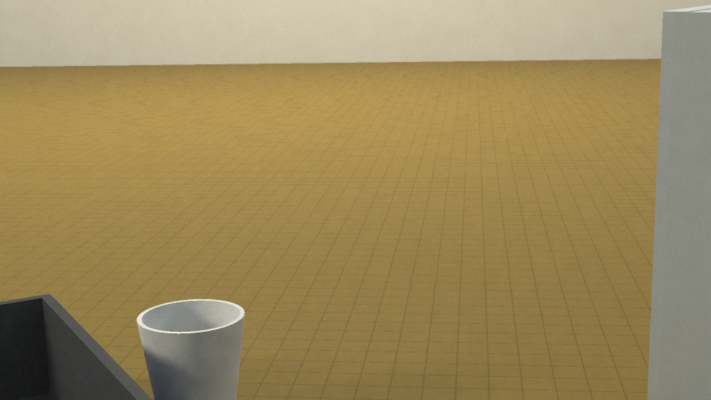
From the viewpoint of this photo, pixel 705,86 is 65.9 centimeters away.
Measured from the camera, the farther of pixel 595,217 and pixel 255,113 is pixel 255,113.
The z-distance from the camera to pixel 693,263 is 68.5 centimeters.
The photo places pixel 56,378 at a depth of 73.3 centimeters.
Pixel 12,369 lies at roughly 74.1 centimeters from the camera.
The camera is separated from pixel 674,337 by 70.2 centimeters.
